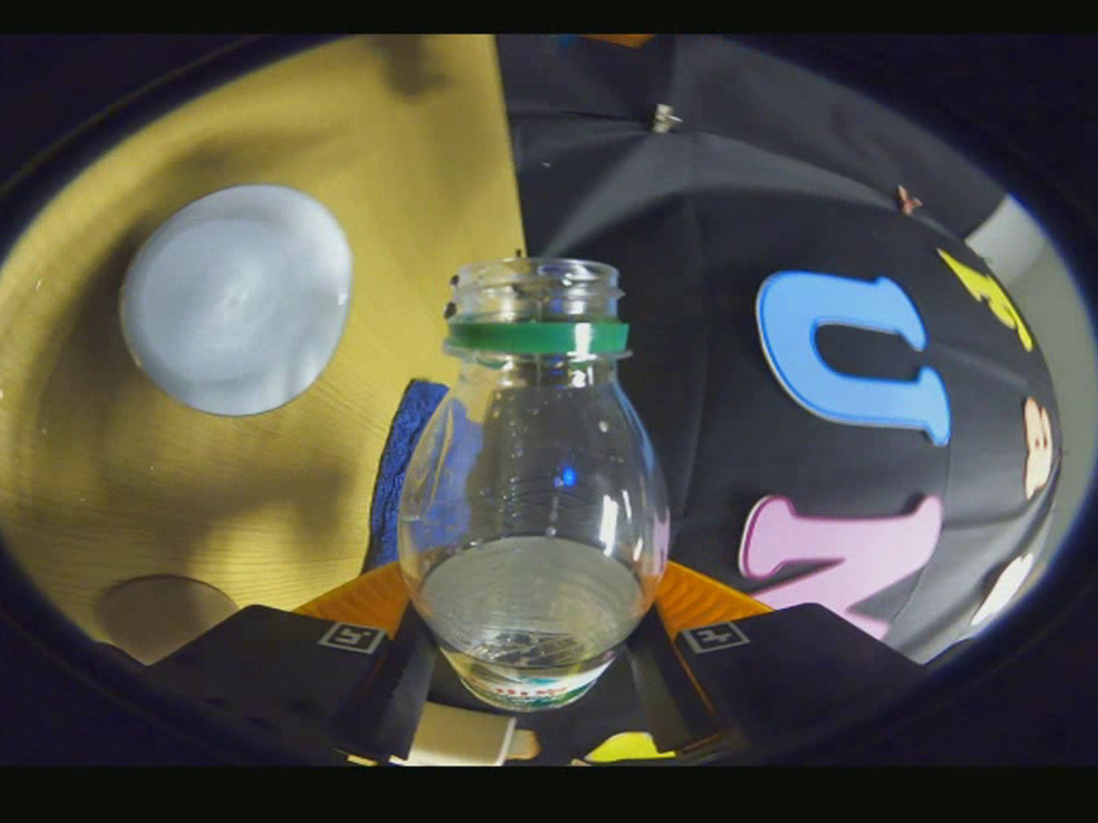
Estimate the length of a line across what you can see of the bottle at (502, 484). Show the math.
Real size ~ 6.2 cm
Endpoints: (403, 484), (664, 484)
Apparent size = 664 - 403 = 261 px
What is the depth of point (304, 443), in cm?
18.0
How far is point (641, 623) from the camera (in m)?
0.098
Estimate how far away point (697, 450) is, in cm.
45.9
